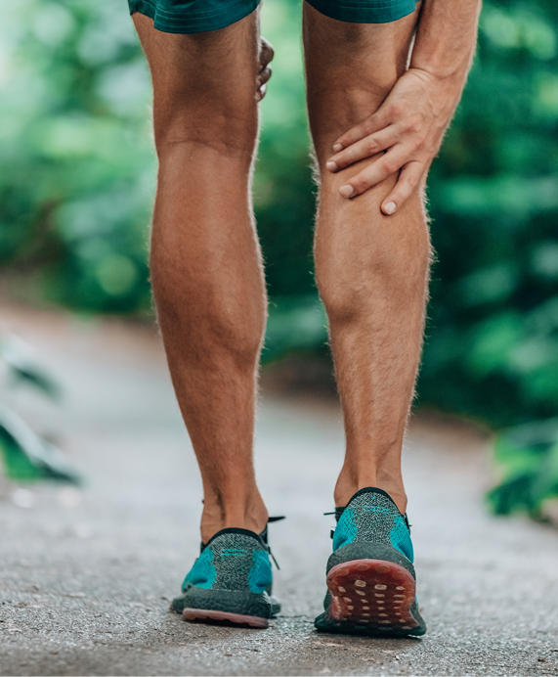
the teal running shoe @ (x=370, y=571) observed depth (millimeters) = 1159
